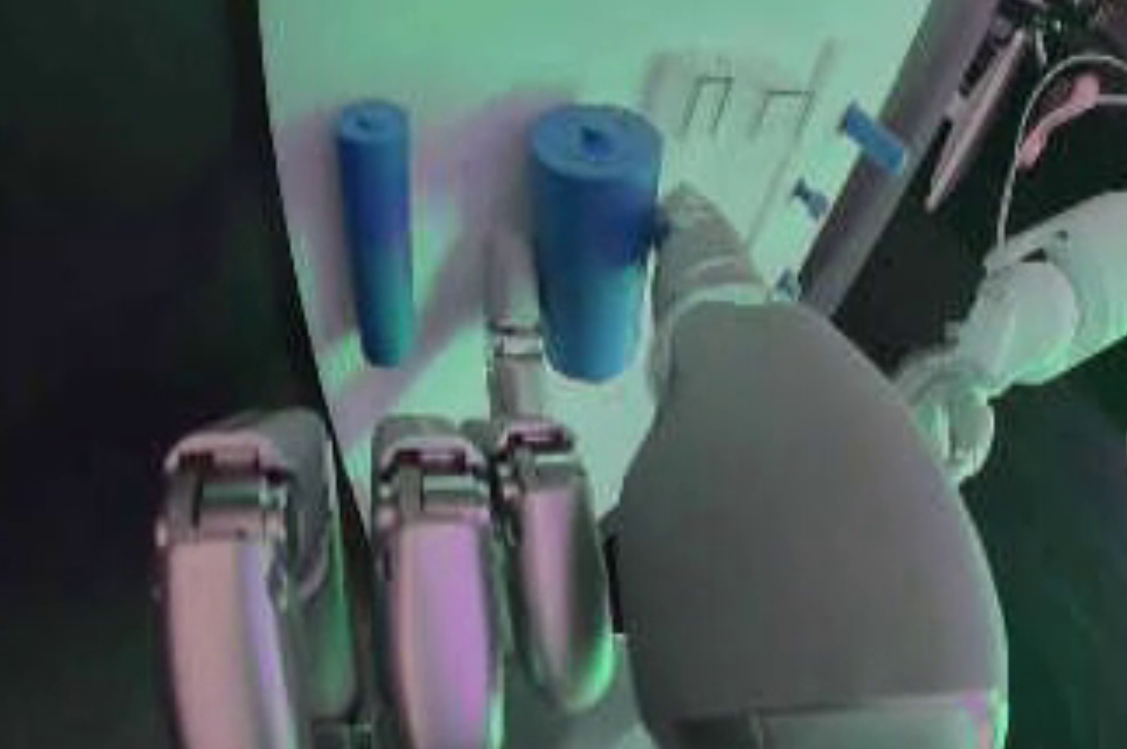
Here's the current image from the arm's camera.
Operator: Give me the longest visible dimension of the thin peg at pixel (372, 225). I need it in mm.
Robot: roughly 48 millimeters
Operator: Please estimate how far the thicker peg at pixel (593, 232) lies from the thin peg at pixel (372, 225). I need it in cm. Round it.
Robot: roughly 5 centimeters
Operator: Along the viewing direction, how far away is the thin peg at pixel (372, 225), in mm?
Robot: roughly 82 millimeters
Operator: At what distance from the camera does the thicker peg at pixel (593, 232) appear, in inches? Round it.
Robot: roughly 4 inches
